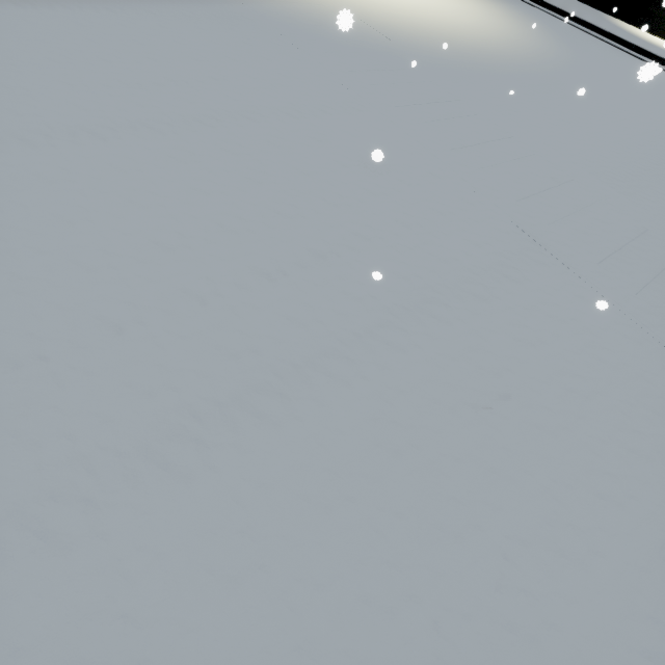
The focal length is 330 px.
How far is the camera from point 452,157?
5270 mm

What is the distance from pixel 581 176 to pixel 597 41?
14.5 metres

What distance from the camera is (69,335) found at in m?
2.43

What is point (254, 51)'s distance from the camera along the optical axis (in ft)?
19.7

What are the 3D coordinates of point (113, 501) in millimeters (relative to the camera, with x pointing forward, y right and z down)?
(1928, -1268, 979)

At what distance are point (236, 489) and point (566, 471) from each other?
2518 mm

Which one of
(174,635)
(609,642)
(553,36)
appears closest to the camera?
(174,635)

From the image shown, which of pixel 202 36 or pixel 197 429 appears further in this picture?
pixel 202 36

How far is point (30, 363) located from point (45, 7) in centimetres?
665

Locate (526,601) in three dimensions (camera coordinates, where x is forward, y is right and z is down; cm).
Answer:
(208, 121, 168)

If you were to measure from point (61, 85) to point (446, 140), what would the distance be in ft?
18.0

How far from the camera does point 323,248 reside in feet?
11.4

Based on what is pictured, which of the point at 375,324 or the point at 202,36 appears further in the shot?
the point at 202,36

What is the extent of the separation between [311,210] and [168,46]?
14.3ft

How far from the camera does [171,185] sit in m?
3.55

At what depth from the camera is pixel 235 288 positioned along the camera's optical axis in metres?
2.96

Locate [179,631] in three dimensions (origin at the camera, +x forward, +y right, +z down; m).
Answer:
(1.69, -0.78, 1.52)

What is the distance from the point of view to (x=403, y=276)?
11.5 feet

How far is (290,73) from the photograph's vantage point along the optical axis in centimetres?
580

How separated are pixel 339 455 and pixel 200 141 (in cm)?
403

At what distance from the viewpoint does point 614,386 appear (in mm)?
3248

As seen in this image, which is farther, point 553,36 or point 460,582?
point 553,36

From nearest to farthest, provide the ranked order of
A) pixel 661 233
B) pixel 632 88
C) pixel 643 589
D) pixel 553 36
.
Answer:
1. pixel 643 589
2. pixel 661 233
3. pixel 632 88
4. pixel 553 36
